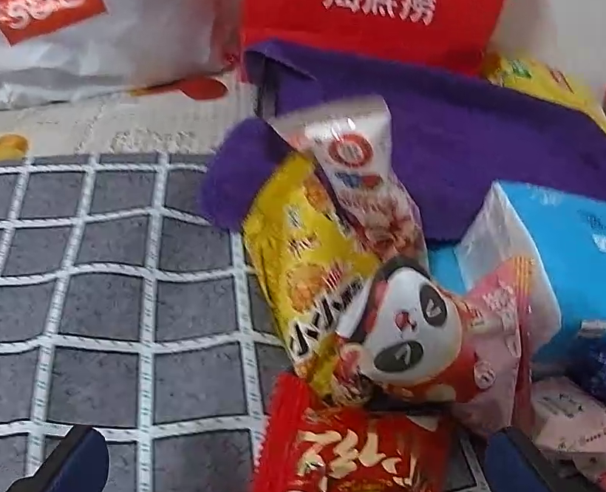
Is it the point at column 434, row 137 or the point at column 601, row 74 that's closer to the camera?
the point at column 434, row 137
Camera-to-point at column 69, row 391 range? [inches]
approx. 6.0 in
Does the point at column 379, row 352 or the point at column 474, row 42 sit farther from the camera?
the point at column 474, row 42
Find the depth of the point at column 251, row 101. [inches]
approx. 14.1 in
